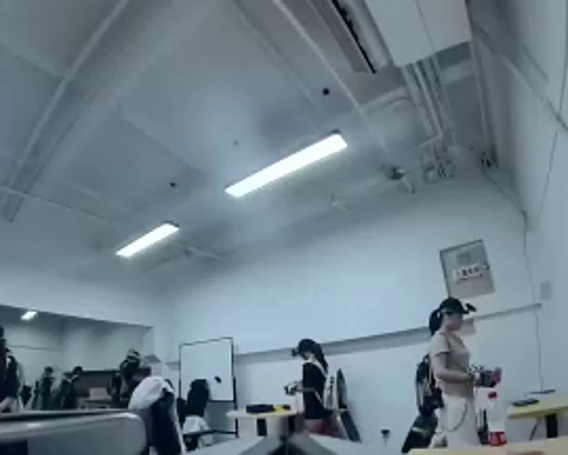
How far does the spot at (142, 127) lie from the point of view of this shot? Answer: around 119.5 inches
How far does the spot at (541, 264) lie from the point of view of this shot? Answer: around 97.5 inches
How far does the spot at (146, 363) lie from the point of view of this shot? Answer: around 209.9 inches
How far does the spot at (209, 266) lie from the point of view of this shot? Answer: around 205.1 inches
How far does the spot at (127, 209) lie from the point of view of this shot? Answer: around 167.0 inches
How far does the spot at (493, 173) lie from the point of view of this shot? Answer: around 121.5 inches
